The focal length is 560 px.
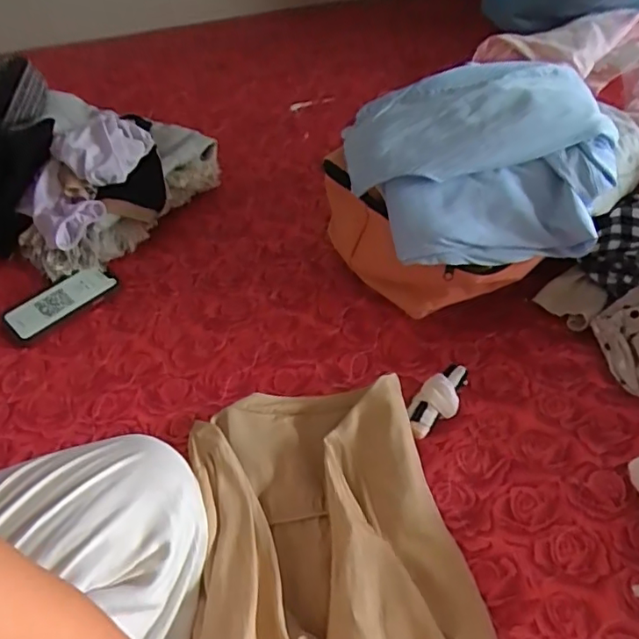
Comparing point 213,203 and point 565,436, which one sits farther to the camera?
point 213,203

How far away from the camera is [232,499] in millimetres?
522

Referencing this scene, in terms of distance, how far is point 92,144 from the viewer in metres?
0.789

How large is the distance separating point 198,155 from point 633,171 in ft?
2.029

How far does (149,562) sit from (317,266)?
17.79 inches

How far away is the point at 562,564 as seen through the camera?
48.2 centimetres

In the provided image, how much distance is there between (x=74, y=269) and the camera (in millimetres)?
749

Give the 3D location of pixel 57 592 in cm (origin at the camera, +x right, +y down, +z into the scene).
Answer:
(-13.8, 14.4, 29.3)

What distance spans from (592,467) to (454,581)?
0.600 ft

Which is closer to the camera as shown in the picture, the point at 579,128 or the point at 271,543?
the point at 271,543

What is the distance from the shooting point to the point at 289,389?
2.092 ft

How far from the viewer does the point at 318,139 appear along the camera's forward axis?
1035 millimetres

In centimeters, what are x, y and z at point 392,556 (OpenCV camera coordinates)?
(6.2, 20.1, 47.4)

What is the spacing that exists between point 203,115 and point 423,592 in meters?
0.940

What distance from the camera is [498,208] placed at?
1.947 ft

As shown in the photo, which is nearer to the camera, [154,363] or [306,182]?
[154,363]

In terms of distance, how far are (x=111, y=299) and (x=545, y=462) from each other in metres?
0.561

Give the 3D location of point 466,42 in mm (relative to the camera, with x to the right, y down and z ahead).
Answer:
(276, -521, 1049)

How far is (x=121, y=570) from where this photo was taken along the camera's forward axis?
0.415 metres

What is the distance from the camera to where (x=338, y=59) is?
1080 mm

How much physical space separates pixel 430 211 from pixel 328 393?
0.231 metres

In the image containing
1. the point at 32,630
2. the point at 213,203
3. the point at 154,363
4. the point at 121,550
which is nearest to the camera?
the point at 32,630

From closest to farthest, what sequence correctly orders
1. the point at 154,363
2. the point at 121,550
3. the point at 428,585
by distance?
1. the point at 121,550
2. the point at 428,585
3. the point at 154,363
